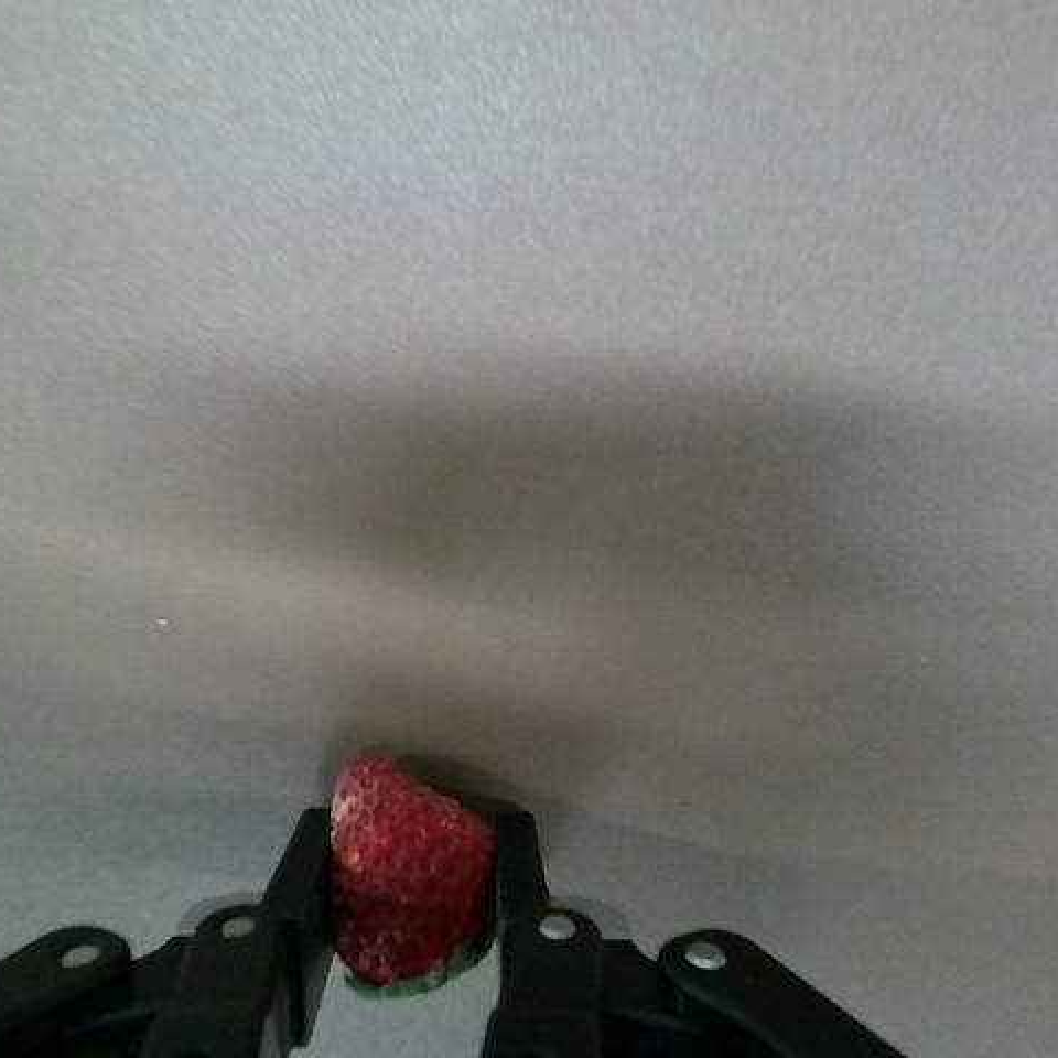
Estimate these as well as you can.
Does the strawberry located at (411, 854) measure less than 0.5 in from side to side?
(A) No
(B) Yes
A
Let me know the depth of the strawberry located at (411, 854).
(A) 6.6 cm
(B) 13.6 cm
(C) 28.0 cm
B
